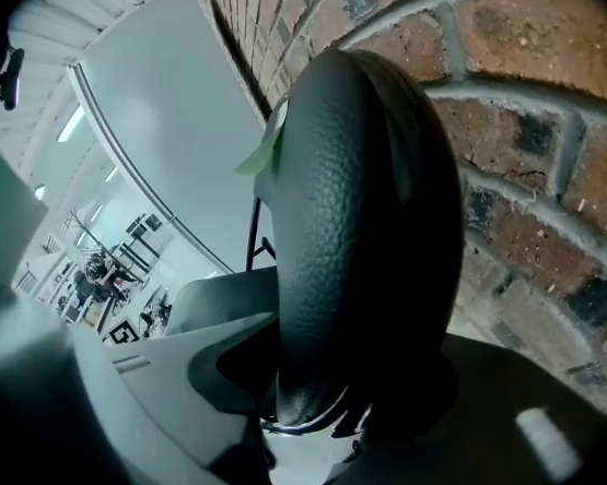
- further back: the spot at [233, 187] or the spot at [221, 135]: the spot at [233, 187]
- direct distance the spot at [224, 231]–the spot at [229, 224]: 0.038 m
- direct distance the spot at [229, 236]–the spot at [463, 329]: 0.816 m
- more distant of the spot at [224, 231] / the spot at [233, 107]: the spot at [224, 231]
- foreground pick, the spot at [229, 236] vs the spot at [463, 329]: the spot at [463, 329]
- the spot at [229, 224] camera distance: 0.694 m
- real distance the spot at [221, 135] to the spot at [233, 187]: 0.198 m
